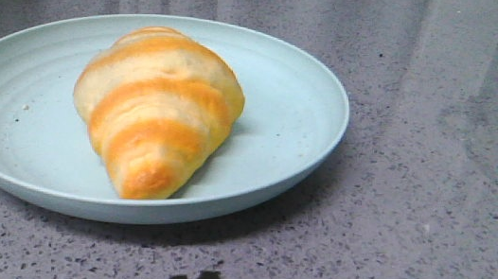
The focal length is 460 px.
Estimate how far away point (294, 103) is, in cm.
27.6
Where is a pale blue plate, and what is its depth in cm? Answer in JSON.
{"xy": [8, 116], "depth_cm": 25.1}
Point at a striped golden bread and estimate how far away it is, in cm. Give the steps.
Position in the image: (158, 98)
Opposite edges: (101, 158), (210, 50)
Span in the image = sqrt((210 - 101)^2 + (158 - 50)^2) = 153 px
Physical span: about 7.6 cm
Depth = focal length * physical span / span in the image = 460 * 7.6 / 153 = 22.8 cm
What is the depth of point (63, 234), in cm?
19.2
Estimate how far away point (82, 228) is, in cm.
19.6
